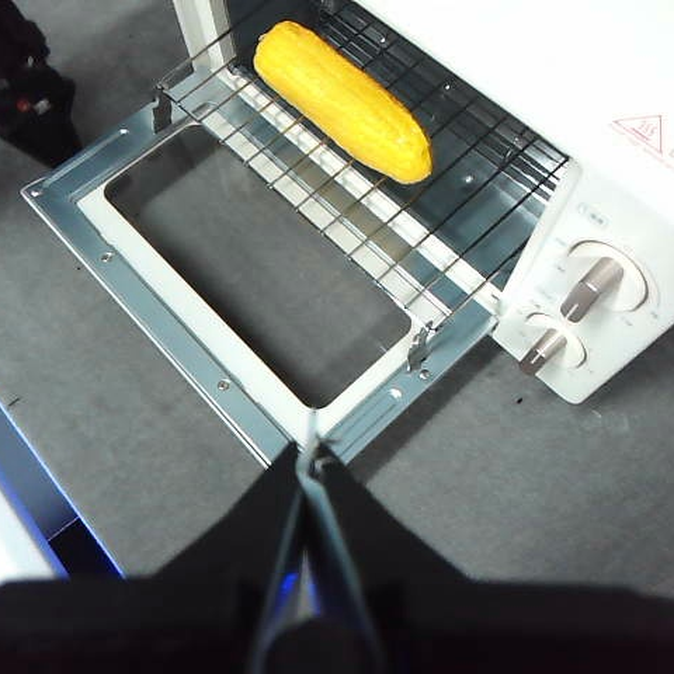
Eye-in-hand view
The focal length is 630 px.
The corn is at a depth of 358mm.
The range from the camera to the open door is 420mm.
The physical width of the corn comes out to 42mm.
